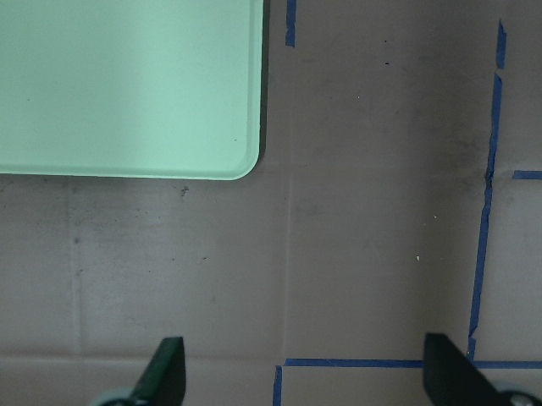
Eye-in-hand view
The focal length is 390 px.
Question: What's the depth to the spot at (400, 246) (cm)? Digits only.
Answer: 46.3

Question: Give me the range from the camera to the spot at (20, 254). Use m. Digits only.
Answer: 0.452

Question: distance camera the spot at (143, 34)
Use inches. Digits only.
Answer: 16.5

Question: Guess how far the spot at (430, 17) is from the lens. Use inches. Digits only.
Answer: 16.8

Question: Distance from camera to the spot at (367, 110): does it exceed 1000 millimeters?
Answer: No

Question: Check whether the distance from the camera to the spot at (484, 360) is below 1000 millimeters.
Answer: Yes

